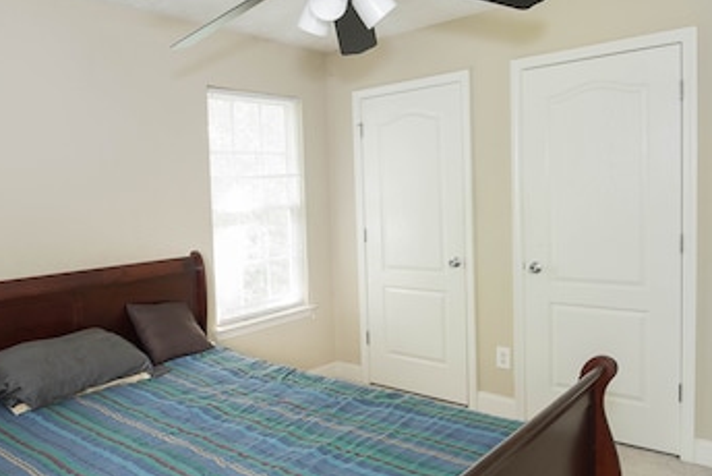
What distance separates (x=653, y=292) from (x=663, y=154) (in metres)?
0.71

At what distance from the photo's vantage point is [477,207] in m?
3.99

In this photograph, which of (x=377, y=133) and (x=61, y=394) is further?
(x=377, y=133)

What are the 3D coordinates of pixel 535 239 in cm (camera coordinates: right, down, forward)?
(99, 1, 380)

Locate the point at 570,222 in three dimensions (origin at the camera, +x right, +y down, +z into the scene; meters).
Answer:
(1.15, -0.09, 3.68)

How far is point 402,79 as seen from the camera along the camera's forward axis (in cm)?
418

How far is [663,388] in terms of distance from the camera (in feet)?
11.5

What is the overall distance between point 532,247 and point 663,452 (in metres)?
1.23

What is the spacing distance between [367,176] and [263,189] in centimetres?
76

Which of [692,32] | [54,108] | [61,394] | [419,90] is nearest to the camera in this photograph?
[61,394]

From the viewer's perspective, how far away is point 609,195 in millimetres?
3559

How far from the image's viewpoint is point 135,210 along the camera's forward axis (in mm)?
3184

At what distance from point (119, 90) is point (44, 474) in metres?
2.08

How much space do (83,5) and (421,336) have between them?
9.60ft

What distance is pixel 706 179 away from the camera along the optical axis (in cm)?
335

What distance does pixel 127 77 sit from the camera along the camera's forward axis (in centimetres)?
311

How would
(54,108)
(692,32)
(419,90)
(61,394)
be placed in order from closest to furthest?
(61,394) → (54,108) → (692,32) → (419,90)

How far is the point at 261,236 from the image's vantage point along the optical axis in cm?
407

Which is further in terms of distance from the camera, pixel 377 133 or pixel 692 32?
pixel 377 133

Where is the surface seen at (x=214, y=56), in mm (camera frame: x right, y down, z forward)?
(-880, -1111, 3604)

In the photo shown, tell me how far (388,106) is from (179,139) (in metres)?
1.52

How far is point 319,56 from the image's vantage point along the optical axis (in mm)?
4433

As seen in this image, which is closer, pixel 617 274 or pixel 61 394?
pixel 61 394
